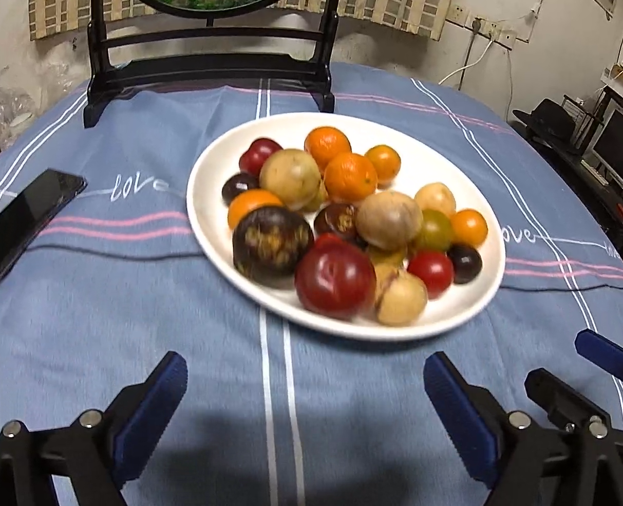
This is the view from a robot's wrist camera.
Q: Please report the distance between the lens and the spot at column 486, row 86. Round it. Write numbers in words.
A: One hundred three centimetres.
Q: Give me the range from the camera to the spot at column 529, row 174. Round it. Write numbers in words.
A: Thirty-nine centimetres.
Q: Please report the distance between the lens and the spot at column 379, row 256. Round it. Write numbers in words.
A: Twenty centimetres.
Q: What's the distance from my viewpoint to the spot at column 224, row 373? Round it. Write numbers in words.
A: Sixteen centimetres.
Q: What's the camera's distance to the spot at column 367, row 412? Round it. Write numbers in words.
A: Sixteen centimetres.
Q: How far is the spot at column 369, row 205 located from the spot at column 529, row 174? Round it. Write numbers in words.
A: Thirty-seven centimetres.
